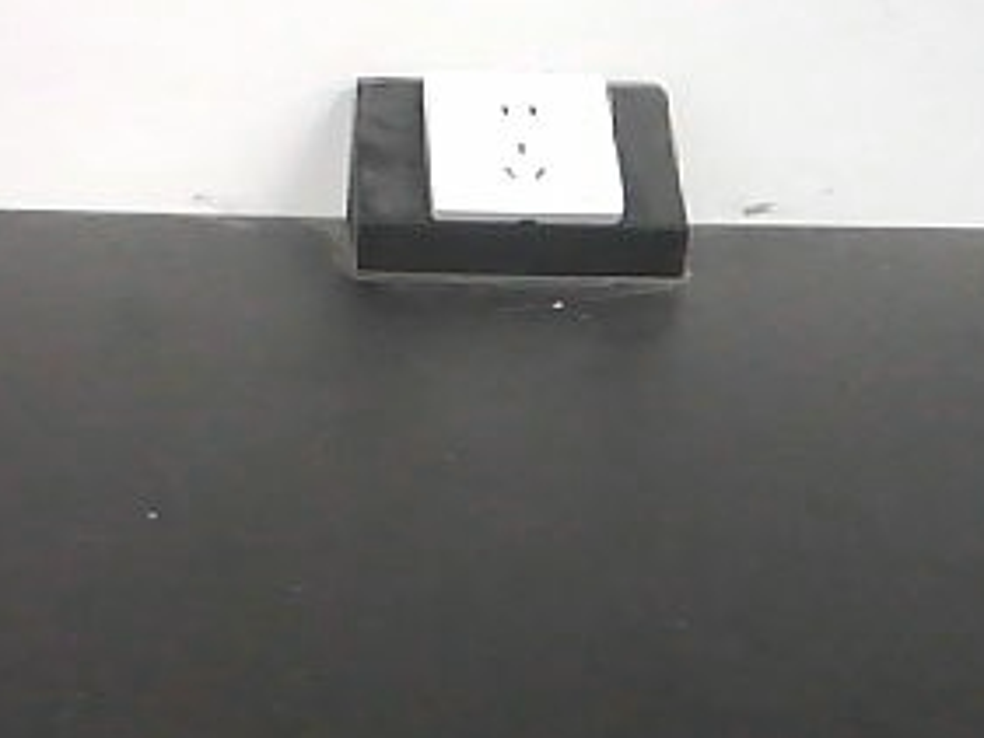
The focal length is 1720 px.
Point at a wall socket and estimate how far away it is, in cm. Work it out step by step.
Position in the image: (523, 145)
Edges: (428, 146), (614, 146)
Span in the image = 614 − 428 = 186 px
Real span ≈ 8.5 cm
Depth = focal length × real span ÷ span in the image = 1720 × 8.5 ÷ 186 = 78.6 cm
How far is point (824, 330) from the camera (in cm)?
71.3
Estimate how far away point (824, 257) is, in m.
0.81
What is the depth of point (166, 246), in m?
0.79
